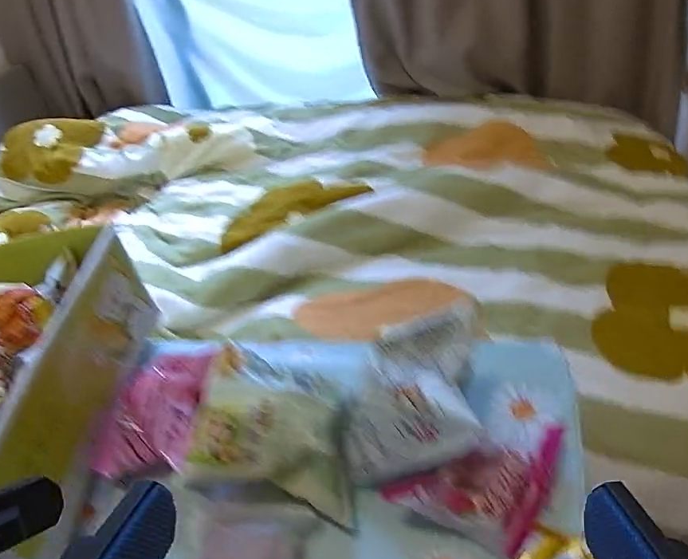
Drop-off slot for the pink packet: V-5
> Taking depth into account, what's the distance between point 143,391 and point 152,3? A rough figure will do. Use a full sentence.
The segment joining point 143,391 and point 152,3 has a length of 1573 mm.
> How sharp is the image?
Somewhat blurry, especially up close
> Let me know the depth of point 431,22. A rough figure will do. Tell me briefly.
Along the camera's viewing axis, point 431,22 is 1090 mm out.
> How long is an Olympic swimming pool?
An Olympic swimming pool is 50 metres long.
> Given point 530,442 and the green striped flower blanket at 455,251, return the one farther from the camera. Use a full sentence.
In this photo, of point 530,442 and the green striped flower blanket at 455,251, the more distant one is the green striped flower blanket at 455,251.
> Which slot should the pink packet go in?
Slot V-5
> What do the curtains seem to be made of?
Fabric
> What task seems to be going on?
Sorting small snack packets
